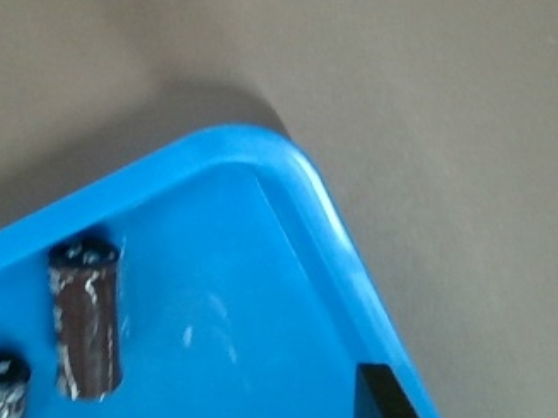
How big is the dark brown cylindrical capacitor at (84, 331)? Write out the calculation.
Actual size ≈ 6.6 cm
Edges: (83, 239), (85, 398)
Size in pixels = √((85 − 83)² + (398 − 239)²) = 159 px
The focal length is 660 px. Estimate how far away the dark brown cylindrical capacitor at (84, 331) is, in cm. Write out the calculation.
Depth = focal length × actual size / size in pixels = 660 × 6.6 / 159 = 27.4 cm
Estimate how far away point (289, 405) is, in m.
0.311
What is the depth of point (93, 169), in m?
0.276
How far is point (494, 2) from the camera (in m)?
0.259
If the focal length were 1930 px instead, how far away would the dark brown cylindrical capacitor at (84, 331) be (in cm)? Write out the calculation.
Depth = focal length × actual size / size in pixels = 1930 × 6.6 / 159 = 80.1 cm
